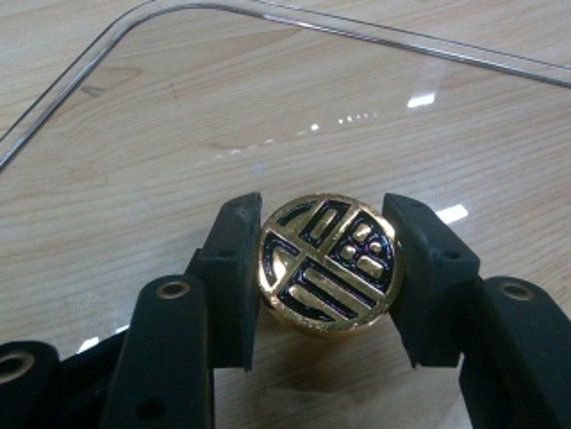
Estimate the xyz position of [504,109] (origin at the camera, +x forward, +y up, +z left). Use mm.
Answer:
(152, 41, -86)

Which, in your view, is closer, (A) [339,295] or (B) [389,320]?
(A) [339,295]

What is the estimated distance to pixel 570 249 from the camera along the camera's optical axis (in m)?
0.122

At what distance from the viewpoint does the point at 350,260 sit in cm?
7.1

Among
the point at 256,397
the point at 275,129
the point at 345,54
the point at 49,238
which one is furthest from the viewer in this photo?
the point at 345,54

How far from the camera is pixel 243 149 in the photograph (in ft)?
0.468

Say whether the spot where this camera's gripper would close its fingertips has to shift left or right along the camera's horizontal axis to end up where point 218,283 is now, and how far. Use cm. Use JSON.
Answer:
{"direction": "left", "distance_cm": 2.2}

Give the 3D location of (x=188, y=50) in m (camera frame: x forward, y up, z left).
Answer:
(0.170, 0.072, 0.043)

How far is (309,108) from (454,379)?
0.346 feet

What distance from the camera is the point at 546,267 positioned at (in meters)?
0.119

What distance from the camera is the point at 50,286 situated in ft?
0.382

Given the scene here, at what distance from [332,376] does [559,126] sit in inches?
5.05

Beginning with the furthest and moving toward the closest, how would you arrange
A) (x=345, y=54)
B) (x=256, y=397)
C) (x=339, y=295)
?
1. (x=345, y=54)
2. (x=256, y=397)
3. (x=339, y=295)

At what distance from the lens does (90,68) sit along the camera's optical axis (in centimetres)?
16.5

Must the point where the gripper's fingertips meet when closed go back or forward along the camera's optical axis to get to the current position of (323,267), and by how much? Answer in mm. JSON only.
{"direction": "back", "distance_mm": 43}

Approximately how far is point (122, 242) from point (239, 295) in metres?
0.067

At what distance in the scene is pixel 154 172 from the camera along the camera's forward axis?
13.8cm

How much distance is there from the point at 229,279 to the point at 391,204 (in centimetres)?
4.7

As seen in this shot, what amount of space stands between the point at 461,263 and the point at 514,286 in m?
0.010

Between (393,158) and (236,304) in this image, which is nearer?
(236,304)

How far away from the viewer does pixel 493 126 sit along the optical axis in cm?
14.7

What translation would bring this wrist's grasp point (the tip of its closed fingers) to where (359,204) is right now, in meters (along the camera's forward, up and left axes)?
(-0.037, 0.010, -0.005)

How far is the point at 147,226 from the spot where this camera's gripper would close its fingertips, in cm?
5.7

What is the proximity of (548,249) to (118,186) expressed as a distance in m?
0.143

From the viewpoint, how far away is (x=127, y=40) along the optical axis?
6.87 inches

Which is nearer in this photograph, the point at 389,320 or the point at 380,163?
the point at 389,320

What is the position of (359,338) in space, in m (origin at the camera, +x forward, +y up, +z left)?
(0.108, -0.035, -0.021)
